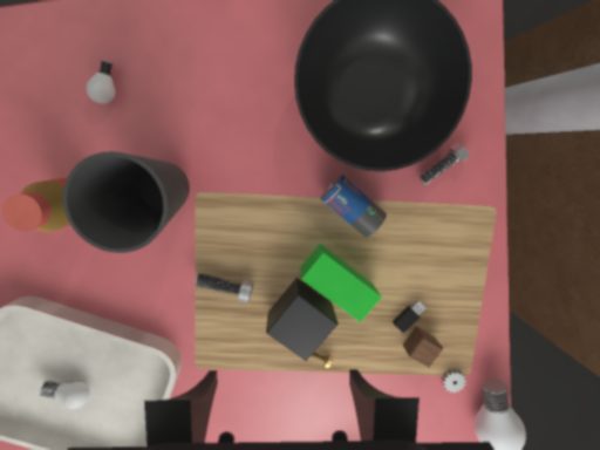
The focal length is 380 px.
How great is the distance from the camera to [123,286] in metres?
0.415

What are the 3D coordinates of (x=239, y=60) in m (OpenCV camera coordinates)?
(-0.059, -0.160, 0.373)

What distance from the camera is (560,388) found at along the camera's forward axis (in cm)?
124.8

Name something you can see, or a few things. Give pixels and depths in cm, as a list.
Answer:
- block [340,283]: 38.1 cm
- bowl [382,81]: 37.8 cm
- battery [354,205]: 37.3 cm
- bolt [226,286]: 40.0 cm
- cup [123,199]: 35.8 cm
- bottle [38,206]: 30.2 cm

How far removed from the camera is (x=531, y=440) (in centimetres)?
128.4

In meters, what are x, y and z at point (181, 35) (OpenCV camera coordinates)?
(-0.113, -0.181, 0.367)

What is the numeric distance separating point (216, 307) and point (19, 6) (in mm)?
345

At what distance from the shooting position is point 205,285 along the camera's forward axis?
1.309 feet

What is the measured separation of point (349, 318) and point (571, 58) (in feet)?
2.202

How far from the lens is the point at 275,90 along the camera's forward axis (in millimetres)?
380

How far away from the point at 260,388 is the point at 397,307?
0.603ft

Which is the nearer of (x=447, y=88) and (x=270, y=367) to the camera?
(x=447, y=88)

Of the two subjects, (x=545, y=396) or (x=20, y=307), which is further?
(x=545, y=396)

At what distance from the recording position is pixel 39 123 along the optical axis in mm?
378

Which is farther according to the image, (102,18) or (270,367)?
(270,367)

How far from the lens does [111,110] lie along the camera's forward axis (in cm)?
37.8

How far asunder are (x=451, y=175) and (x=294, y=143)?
0.168 meters

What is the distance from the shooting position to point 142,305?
16.54 inches
